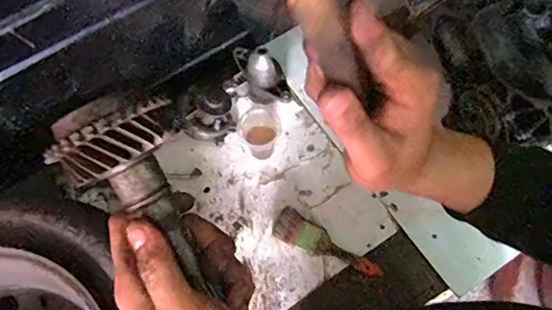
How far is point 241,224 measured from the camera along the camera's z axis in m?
0.806

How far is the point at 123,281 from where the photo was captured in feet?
0.863

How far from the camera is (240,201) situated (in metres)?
0.820

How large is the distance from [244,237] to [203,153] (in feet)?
0.541

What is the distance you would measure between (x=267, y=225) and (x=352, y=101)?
1.861 feet

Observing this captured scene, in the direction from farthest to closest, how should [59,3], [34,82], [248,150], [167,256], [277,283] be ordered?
[248,150] > [277,283] > [34,82] > [59,3] > [167,256]

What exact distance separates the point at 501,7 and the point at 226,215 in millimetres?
515

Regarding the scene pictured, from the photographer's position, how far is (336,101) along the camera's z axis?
0.816ft

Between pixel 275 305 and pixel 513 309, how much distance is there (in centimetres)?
34.4

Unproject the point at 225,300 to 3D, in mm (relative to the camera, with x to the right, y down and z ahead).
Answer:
(-28, 80, 268)

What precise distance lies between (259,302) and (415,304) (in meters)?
0.238

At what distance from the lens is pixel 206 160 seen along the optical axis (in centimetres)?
84.8

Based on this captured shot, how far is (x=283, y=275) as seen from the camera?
768 mm

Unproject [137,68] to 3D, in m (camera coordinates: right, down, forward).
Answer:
(-0.210, -0.131, 0.741)

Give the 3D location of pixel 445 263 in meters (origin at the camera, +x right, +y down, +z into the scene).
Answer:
(0.263, 0.168, 0.751)

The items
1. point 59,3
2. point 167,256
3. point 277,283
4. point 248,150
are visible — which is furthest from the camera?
point 248,150

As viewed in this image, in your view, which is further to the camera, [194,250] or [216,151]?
[216,151]

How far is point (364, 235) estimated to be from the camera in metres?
0.777

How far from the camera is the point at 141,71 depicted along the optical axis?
74.5 centimetres

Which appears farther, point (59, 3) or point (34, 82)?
point (34, 82)

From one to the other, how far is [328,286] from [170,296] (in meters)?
0.554

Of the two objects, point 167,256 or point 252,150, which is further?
point 252,150

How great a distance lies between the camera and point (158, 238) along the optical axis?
0.260 meters
